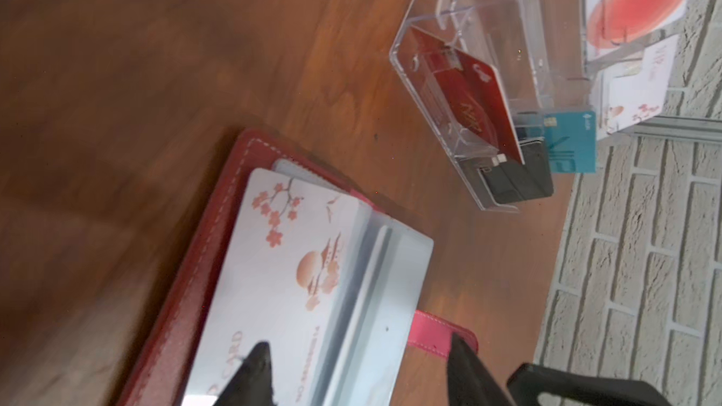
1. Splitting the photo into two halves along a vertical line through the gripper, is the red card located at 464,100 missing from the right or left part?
left
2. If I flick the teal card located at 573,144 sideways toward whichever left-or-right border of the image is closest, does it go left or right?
right
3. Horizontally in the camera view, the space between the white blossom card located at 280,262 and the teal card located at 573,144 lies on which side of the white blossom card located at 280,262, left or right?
right
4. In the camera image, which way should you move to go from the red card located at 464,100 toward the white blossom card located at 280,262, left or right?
left
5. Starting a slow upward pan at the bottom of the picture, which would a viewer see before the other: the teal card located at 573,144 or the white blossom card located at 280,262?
the white blossom card
